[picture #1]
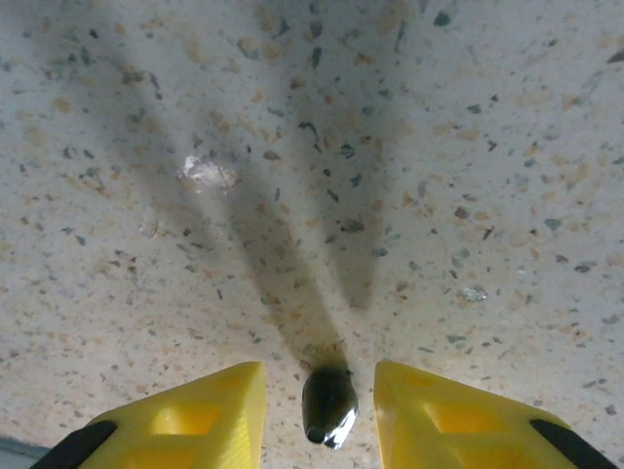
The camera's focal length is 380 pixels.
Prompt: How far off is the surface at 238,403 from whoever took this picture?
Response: ~7.0 cm.

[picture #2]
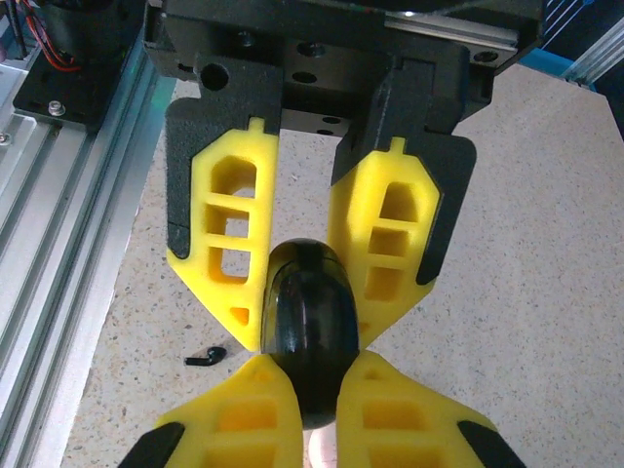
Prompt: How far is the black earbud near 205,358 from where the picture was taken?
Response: ~30.4 cm.

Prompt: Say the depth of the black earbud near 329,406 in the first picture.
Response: ~9.1 cm.

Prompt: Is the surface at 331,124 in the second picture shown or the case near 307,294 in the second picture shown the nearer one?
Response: The case near 307,294 in the second picture shown.

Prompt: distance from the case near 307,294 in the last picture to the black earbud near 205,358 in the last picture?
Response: ~24.7 cm.

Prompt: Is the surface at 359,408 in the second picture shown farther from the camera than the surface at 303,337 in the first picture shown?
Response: No.

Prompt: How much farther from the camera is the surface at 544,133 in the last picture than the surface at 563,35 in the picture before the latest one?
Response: 52.9 cm.

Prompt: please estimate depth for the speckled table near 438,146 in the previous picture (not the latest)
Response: ~6.5 cm.

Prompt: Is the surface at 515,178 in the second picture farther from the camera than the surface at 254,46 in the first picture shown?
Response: Yes.

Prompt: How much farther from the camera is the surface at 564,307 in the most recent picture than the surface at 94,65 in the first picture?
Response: 37.8 cm.

